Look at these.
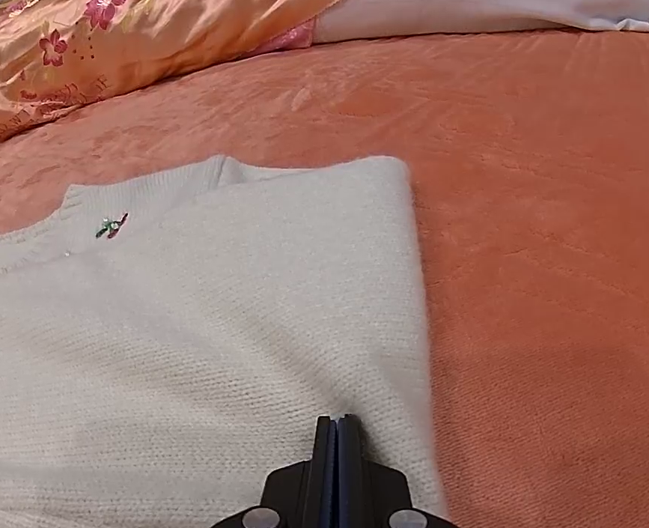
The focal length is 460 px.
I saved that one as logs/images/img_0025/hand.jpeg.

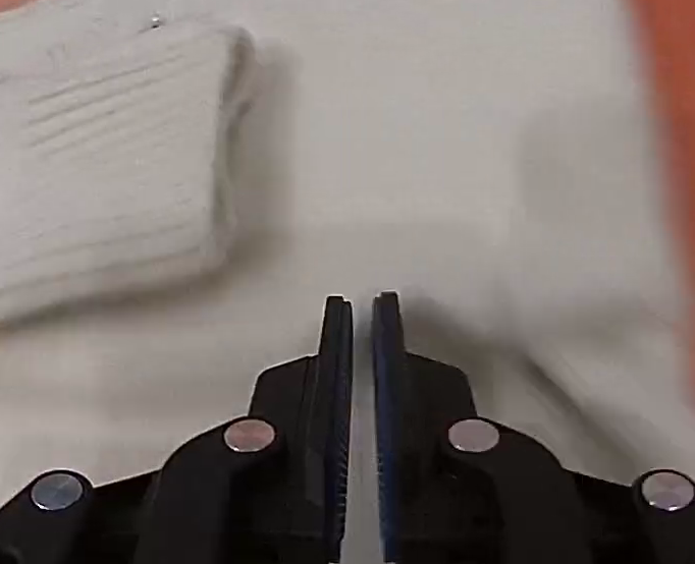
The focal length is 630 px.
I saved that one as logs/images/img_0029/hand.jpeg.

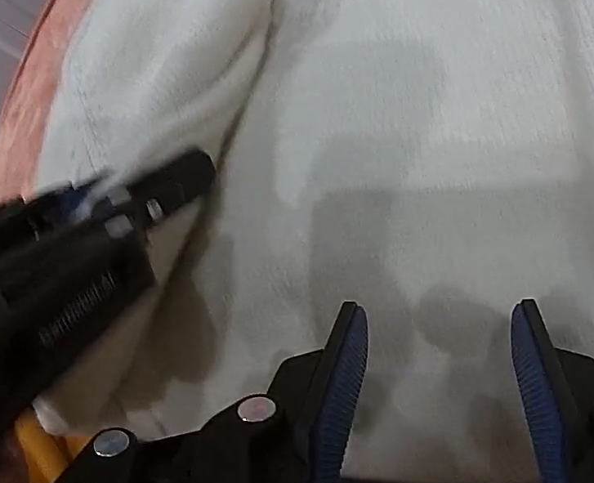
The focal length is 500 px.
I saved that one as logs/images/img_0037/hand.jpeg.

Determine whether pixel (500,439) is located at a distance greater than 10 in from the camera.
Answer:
no
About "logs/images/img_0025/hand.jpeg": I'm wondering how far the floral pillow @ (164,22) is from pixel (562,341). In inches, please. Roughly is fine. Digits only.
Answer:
24
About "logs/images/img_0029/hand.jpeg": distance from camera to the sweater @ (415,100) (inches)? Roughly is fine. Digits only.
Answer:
6
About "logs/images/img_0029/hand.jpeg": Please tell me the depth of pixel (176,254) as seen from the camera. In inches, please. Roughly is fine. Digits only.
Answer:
6
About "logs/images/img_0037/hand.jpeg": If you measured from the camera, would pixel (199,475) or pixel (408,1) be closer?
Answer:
pixel (199,475)
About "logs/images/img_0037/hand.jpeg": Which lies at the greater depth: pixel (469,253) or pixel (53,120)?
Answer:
pixel (53,120)
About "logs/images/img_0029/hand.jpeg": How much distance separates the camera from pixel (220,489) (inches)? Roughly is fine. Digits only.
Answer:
3
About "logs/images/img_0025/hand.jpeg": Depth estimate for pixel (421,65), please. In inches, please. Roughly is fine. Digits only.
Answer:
16
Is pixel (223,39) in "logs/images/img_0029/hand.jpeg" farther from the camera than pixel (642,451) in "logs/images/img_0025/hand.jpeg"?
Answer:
yes
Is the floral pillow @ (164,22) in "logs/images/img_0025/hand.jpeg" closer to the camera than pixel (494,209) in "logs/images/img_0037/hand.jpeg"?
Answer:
no
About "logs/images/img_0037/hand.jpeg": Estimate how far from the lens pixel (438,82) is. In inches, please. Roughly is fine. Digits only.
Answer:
6
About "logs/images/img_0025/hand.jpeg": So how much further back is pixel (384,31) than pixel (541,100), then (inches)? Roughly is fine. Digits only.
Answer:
10
